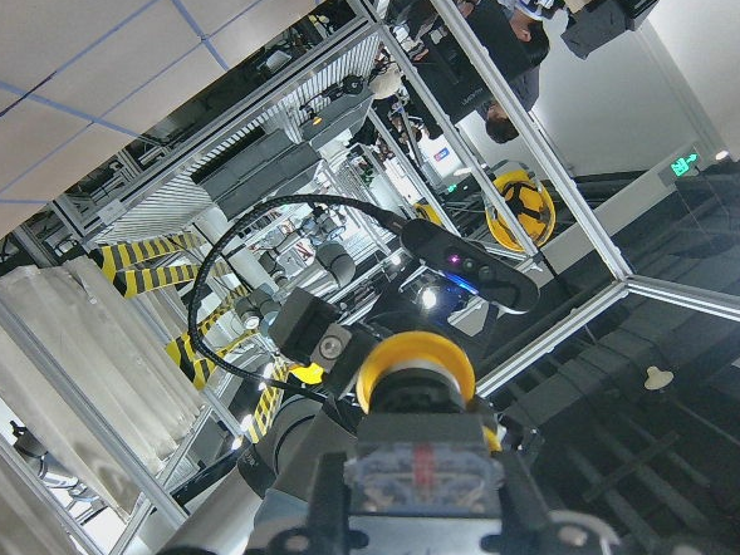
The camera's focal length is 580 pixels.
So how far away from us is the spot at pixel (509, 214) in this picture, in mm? Around 1922 mm
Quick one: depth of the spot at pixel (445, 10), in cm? Around 124.6 cm
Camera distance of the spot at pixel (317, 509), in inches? Around 4.7 in
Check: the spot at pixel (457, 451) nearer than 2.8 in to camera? No
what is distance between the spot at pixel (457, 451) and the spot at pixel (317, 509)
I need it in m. Around 0.032 m
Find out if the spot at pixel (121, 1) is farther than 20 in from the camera Yes
